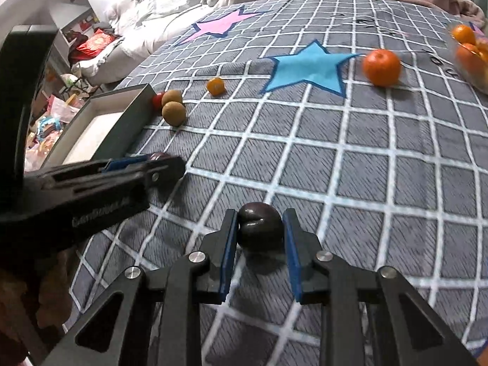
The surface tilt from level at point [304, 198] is 0°.
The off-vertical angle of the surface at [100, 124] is 90°.
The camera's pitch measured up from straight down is 35°.
